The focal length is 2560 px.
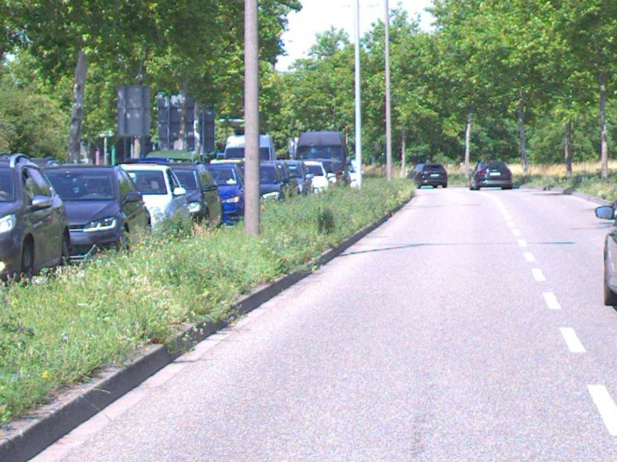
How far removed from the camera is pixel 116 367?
15466 millimetres

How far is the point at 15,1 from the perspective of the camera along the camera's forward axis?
6083 centimetres

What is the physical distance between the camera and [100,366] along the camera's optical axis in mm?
14898

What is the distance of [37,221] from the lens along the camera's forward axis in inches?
1053

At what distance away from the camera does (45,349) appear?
14.6 meters

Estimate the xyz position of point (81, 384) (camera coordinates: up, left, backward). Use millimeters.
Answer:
(-849, 1263, -14367)

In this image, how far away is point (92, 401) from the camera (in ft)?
46.2

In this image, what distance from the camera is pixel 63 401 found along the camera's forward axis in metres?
13.7

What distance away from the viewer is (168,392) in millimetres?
15640

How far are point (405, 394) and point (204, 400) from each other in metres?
1.35

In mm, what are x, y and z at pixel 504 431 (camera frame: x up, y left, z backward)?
(-1072, -1053, -13690)

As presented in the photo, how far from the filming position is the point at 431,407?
14958 millimetres

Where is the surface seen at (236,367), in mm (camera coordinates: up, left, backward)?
(-923, 484, -17470)

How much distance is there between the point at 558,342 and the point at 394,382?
4.10 metres
